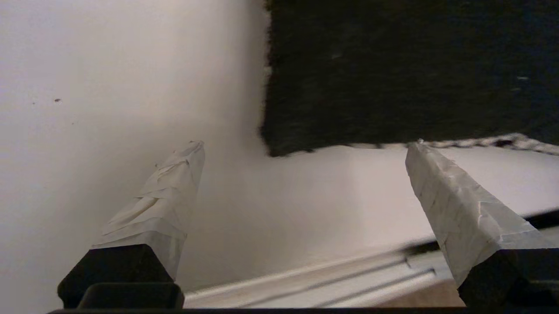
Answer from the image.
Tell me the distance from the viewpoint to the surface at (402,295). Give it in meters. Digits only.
0.772
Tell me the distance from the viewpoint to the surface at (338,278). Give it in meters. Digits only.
0.661
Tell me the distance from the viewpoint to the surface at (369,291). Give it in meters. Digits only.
0.679
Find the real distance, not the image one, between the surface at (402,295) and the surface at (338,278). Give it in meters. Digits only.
0.248
